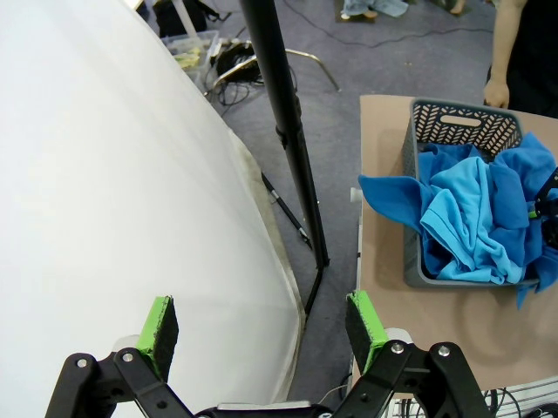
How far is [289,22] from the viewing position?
78.38 inches

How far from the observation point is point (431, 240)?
0.39 metres

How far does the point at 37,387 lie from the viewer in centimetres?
15.4

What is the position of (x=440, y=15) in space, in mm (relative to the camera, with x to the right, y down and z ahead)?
(1239, -1490, 1848)

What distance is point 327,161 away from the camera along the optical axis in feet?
5.17

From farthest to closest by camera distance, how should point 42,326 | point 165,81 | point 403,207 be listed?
point 165,81, point 403,207, point 42,326

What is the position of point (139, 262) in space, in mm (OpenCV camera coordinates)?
(-158, 59, 334)

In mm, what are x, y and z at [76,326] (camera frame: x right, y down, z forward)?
(-169, 97, 215)

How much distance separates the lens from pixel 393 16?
1.88m

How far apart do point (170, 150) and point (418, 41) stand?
1942mm

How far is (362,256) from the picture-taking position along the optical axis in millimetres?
529

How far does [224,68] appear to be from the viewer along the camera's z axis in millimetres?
1904

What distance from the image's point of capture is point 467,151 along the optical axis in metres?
0.50

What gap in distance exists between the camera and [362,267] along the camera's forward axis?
0.52m

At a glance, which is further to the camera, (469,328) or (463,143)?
(463,143)

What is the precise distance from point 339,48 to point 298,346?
174.7 centimetres

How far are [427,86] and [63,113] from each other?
188.0 cm

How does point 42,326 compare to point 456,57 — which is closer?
point 42,326

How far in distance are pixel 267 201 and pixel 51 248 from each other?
4.318 feet

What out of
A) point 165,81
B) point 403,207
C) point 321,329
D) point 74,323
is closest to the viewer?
point 74,323

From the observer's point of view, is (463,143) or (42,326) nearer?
(42,326)

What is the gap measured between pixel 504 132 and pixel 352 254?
99.2cm

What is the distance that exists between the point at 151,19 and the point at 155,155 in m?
2.33
